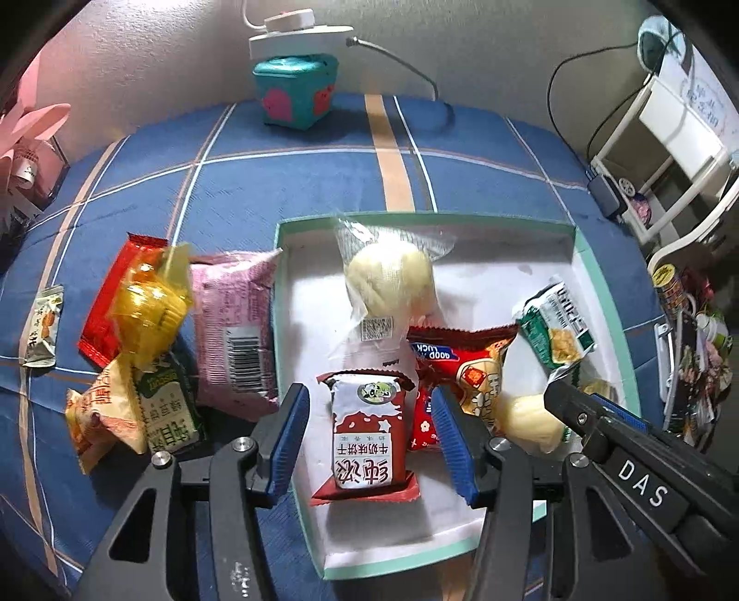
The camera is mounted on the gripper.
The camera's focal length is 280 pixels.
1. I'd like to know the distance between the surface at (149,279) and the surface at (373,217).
15cm
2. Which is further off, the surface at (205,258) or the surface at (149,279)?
the surface at (205,258)
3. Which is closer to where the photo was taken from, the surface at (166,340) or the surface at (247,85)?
the surface at (166,340)
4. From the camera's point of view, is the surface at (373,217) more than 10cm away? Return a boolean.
true
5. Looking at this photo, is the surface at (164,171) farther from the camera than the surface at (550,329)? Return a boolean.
true
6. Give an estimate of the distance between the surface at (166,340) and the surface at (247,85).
38cm
